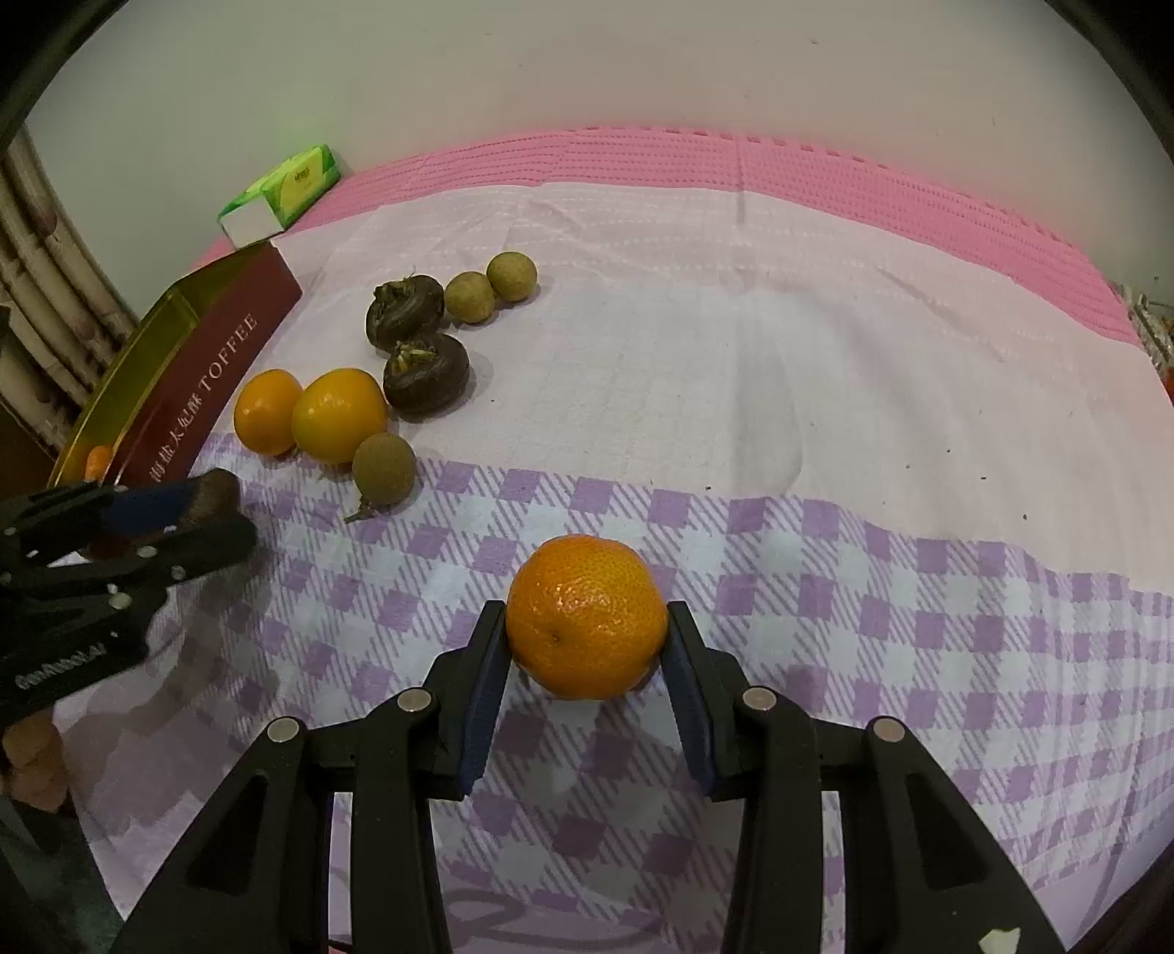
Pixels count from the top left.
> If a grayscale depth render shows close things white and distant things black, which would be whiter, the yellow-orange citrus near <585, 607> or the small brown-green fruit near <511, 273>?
The yellow-orange citrus.
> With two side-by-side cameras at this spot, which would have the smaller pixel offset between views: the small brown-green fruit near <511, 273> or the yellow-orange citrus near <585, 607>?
The small brown-green fruit.
